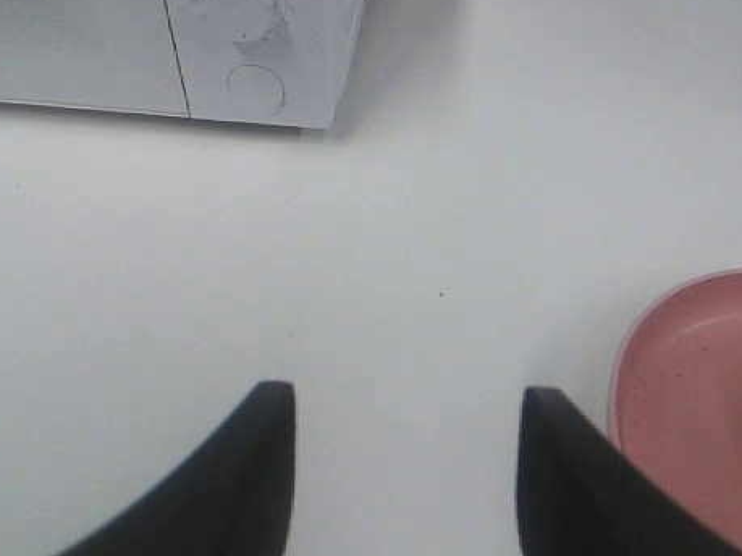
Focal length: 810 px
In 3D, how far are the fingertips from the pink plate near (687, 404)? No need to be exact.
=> 12 inches in a straight line.
